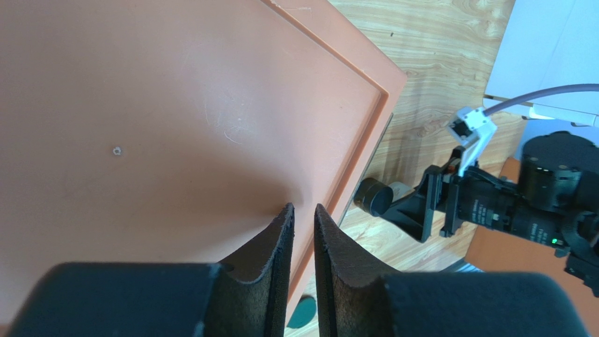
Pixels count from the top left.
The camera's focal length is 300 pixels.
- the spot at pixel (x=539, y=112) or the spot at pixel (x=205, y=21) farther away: the spot at pixel (x=539, y=112)
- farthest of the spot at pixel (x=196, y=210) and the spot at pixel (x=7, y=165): the spot at pixel (x=196, y=210)
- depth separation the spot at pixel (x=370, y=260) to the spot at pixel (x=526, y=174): 0.208 m
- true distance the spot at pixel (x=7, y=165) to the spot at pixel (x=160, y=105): 0.042 m
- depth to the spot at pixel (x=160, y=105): 0.096 m
